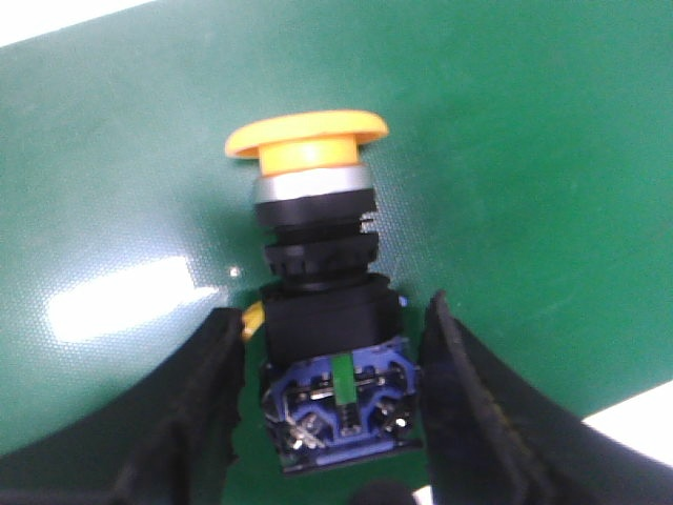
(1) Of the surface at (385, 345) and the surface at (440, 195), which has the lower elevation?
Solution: the surface at (440, 195)
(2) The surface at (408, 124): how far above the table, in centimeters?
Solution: 0.0 centimeters
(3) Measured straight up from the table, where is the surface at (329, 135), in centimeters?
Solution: 2.8 centimeters
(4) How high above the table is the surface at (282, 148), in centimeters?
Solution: 2.7 centimeters
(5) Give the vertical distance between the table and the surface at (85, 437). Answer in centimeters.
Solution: 7.1 centimeters
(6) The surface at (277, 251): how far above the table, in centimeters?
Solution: 2.6 centimeters
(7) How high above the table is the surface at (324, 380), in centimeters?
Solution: 2.7 centimeters
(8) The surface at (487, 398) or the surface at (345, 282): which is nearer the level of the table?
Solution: the surface at (345, 282)
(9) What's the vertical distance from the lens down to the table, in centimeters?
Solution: 14.5 centimeters
